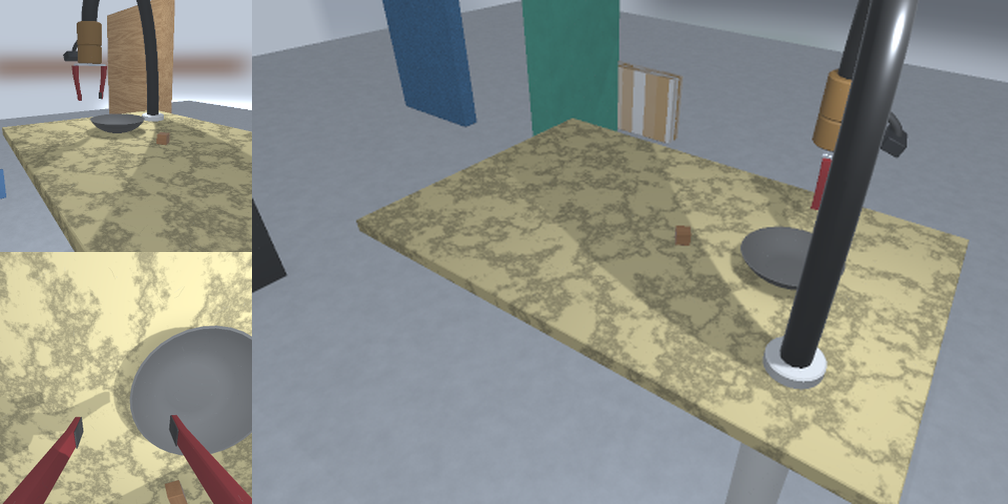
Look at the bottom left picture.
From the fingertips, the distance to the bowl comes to 0.16m.
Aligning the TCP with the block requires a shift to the right.
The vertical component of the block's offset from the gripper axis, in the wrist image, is 0.21m down.
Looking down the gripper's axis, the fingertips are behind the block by 0.09m.
